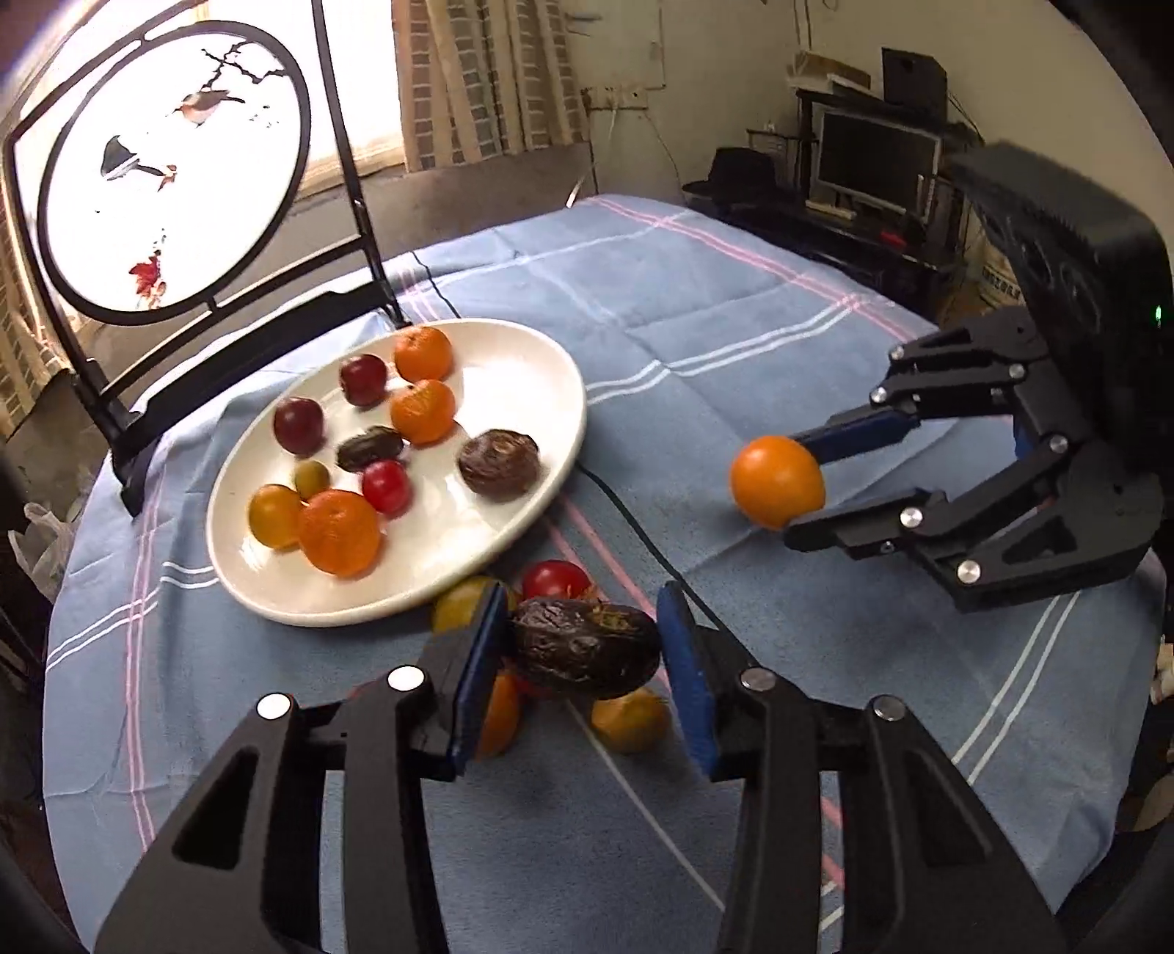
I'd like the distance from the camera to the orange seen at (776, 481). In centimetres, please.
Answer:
Approximately 14.9 centimetres
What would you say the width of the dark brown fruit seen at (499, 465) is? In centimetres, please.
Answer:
Approximately 4.1 centimetres
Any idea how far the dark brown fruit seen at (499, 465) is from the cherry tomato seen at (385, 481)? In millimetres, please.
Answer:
Approximately 64 millimetres
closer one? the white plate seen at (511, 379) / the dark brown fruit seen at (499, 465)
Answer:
The dark brown fruit
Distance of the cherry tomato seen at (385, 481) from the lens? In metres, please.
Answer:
Approximately 0.223 metres
